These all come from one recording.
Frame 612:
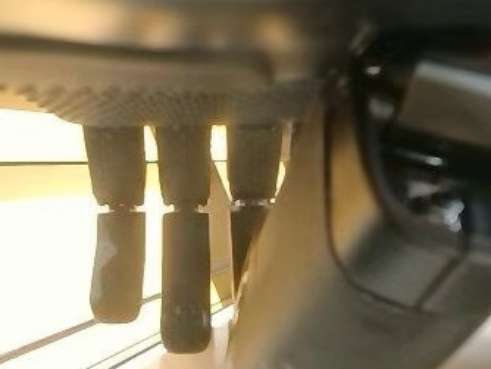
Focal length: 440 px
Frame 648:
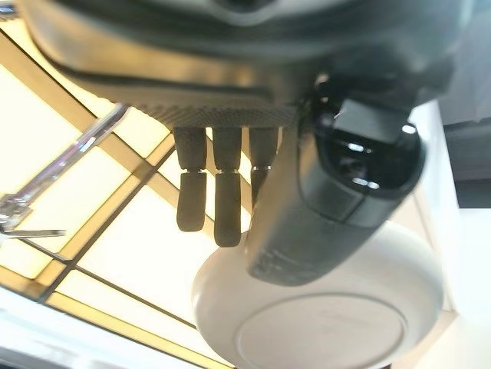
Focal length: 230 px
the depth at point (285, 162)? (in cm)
About 6.8 cm.
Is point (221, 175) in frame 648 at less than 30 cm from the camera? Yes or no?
yes
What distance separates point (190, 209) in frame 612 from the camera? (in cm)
Depth: 13.2 cm.
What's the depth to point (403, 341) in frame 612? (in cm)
7.6 cm, roughly.
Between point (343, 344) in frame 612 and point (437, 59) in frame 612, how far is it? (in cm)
roughly 4.9 cm
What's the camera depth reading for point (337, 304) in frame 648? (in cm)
Close to 12.6 cm.
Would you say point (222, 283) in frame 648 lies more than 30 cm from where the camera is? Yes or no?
no
